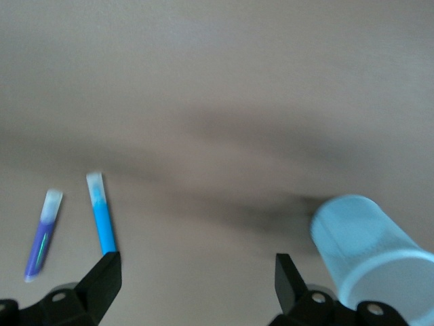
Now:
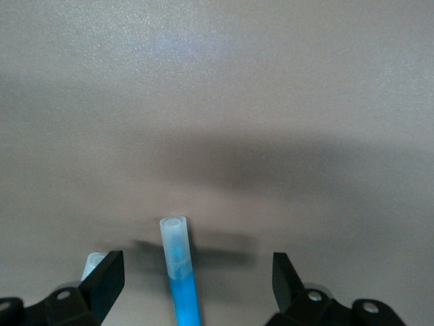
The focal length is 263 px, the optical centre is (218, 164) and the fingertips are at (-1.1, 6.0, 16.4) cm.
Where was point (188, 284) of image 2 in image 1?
[103, 209]
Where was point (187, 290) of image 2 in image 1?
[103, 213]
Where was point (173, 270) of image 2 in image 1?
[94, 202]
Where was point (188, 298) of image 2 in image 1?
[104, 218]
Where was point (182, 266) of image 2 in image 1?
[99, 200]
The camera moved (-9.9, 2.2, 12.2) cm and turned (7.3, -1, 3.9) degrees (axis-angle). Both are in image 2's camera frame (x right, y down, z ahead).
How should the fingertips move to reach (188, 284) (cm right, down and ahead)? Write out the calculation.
Same point in image 1: (103, 209)
Lens distortion: small
Corrected for the turn = (103, 209) rotated by (-7.3, 1, -3.9) degrees = (109, 252)
Parallax in x = 109 − 188 = -79 px
Pixels from centre = 109 − 218 = -109 px
Depth = (focal length × move right − pixels from centre × move ahead) ÷ parallax = (263 × (-9.9) − (-109) × 12.2) ÷ (-79) = (-2603.7 − (-1329.8)) ÷ (-79) = -1273.9 ÷ (-79) = 16.1 cm
Right of the camera = (x − centre x) × depth ÷ focal length = (188 − 218) × 16.1 ÷ 263 = -1.8 cm
Down from the camera = (y − centre y) × depth ÷ focal length = (284 − 164) × 16.1 ÷ 263 = 7.3 cm
From the fingertips = (right, down, depth) − fingertips = (-1.8, 7.3, 16.1) − (-1.1, 6.0, 16.4) = (-0.7, 1.3, -0.3) cm
Between the fingers? maybe
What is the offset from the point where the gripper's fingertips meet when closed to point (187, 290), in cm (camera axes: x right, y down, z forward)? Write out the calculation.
Same point in image 1: (103, 213)
Lens distortion: small
Corrected for the turn = (103, 213) rotated by (-7.3, 1, -3.9) degrees = (109, 256)
Parallax in x = 109 − 187 = -78 px
Pixels from centre = 109 − 218 = -109 px
Depth = (focal length × move right − pixels from centre × move ahead) ÷ parallax = (263 × (-9.9) − (-109) × 12.2) ÷ (-78) = (-2603.7 − (-1329.8)) ÷ (-78) = -1273.9 ÷ (-78) = 16.3 cm
Right of the camera = (x − centre x) × depth ÷ focal length = (187 − 218) × 16.3 ÷ 263 = -1.9 cm
Down from the camera = (y − centre y) × depth ÷ focal length = (290 − 164) × 16.3 ÷ 263 = 7.8 cm
From the fingertips = (right, down, depth) − fingertips = (-1.9, 7.8, 16.3) − (-1.1, 6.0, 16.4) = (-0.8, 1.8, -0.1) cm
Between the fingers? no
